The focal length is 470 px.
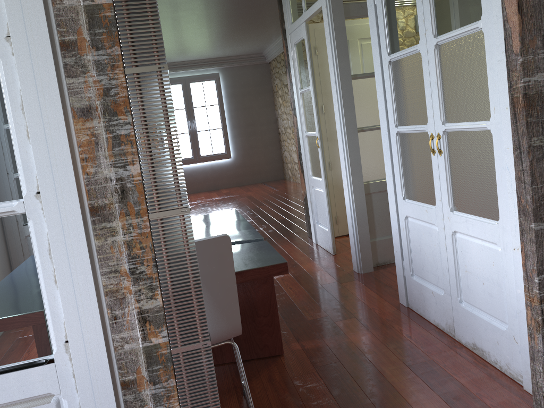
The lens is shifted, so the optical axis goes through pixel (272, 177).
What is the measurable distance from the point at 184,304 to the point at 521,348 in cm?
155

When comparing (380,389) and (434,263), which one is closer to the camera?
(380,389)

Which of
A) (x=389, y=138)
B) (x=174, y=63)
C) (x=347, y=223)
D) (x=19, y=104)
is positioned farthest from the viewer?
(x=174, y=63)

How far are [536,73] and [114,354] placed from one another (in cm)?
152

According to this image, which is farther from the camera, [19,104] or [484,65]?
[484,65]

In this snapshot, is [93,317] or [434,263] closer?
[93,317]

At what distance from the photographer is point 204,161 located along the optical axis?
10861mm

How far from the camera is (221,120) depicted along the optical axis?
35.6 feet

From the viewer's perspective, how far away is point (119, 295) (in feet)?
4.34

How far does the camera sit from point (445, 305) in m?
2.63

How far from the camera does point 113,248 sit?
131 centimetres

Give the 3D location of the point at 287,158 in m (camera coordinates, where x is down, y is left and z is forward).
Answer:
(-0.44, -0.35, 10.84)

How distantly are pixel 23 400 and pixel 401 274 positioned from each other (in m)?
2.34

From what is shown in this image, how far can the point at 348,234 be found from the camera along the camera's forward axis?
5.15 meters

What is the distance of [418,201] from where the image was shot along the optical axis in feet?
9.07

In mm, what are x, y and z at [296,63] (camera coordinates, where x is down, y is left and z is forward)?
(-1143, -242, 4709)

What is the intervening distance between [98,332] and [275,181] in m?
9.83

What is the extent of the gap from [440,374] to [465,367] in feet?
0.44

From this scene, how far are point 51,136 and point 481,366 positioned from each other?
2.17 m

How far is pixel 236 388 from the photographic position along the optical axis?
94.2 inches

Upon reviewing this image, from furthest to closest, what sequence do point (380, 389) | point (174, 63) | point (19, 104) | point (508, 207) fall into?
point (174, 63) > point (380, 389) > point (508, 207) > point (19, 104)

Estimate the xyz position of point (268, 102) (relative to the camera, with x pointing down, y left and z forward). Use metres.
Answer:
(-1.79, 0.08, 11.19)

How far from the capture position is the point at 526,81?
145 cm
